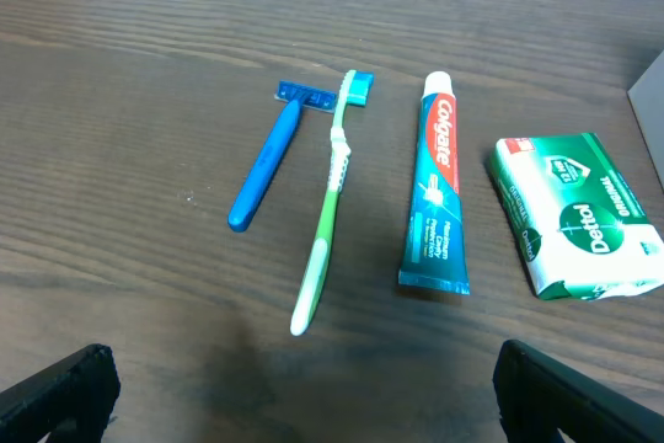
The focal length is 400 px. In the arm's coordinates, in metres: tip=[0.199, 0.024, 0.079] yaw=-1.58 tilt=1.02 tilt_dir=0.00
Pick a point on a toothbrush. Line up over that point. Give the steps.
Toothbrush: at (327, 211)
Spot straight below the gripper: (296, 414)
Gap right in the image ≈ 0.017 m
Gap up in the image ≈ 0.100 m
Image right, in the arm's axes = (cos(yaw), sin(yaw)) = (cos(-1.58), sin(-1.58)) = (-0.009, -1.000)
Image up, in the arm's axes = (-sin(yaw), cos(yaw)) = (1.000, -0.009)
Move = gap right × image right + gap up × image up = 0.017 × (-0.009, -1.000) + 0.100 × (1.000, -0.009) = (0.100, -0.018) m
Goal = tip + move = (0.199, 0.024) + (0.100, -0.018) = (0.299, 0.006) m
Length of the move = √(0.100² + (-0.018)²) = 0.102 m
Lined up before moving (within 0.02 m)? 0.102 ≥ 0.02, so no
